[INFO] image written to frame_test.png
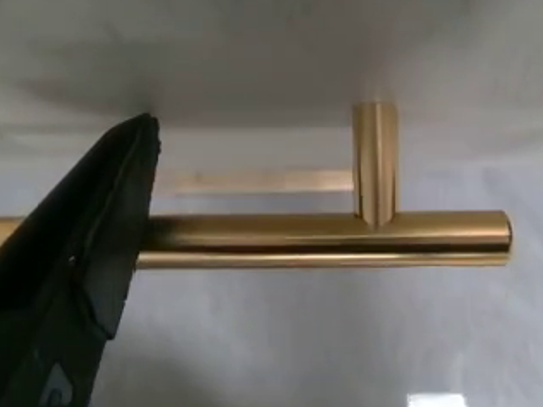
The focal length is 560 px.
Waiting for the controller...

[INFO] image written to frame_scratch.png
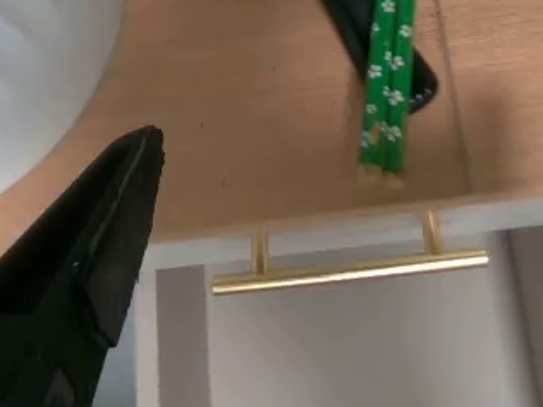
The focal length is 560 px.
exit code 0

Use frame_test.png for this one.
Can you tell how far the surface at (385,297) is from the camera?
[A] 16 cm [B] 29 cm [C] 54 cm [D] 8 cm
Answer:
[C] 54 cm
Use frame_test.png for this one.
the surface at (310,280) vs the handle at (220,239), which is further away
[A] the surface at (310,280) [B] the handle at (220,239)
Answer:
[A] the surface at (310,280)
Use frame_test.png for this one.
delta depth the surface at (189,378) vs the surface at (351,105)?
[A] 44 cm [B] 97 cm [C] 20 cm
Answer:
[A] 44 cm
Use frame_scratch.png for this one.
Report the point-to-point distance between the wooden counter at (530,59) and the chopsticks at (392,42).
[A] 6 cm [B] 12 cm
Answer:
[A] 6 cm
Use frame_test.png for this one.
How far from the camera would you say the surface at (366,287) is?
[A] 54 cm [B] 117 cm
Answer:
[A] 54 cm
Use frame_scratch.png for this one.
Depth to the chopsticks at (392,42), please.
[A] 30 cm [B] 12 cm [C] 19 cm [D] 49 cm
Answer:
[C] 19 cm
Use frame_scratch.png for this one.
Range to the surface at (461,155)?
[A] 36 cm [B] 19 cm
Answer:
[B] 19 cm
